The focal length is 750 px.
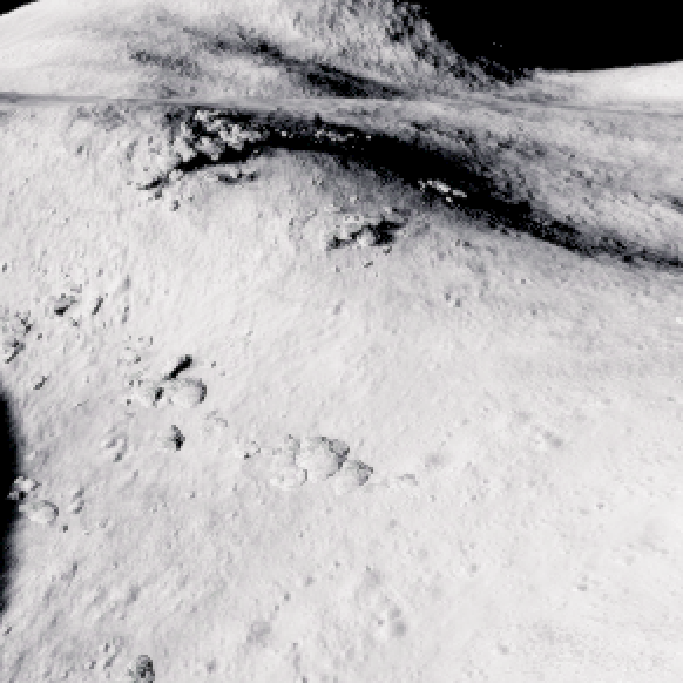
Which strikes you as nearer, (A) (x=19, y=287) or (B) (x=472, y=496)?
(B) (x=472, y=496)

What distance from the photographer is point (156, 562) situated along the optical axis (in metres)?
23.8

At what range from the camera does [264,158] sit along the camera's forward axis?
160 ft

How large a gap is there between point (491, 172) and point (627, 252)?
23067 millimetres

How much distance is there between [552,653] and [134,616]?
11935 mm

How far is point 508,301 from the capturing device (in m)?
34.5

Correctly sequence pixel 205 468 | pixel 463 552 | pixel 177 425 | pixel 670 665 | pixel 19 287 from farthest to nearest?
pixel 19 287, pixel 177 425, pixel 205 468, pixel 463 552, pixel 670 665

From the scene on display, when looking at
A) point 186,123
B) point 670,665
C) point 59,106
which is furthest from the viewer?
point 59,106

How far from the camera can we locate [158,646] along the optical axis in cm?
1979

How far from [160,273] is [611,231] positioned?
30174mm

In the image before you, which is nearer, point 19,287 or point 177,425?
point 177,425

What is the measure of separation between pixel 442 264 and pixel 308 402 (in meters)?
12.7

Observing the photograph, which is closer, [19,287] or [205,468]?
[205,468]

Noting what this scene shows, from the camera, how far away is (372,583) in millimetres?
19999

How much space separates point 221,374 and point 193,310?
5.79m

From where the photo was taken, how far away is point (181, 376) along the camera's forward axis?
3430cm

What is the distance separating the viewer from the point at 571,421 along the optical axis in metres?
24.1

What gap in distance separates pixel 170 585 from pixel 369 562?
620 cm

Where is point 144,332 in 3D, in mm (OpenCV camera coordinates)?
(-10013, -498, 37552)

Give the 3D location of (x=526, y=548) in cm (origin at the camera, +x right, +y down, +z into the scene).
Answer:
(455, 510, 1886)

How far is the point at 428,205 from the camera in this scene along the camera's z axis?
47146 millimetres

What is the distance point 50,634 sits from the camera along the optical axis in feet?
69.8

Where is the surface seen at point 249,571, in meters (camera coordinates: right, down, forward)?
(-2.73, 6.75, 22.11)
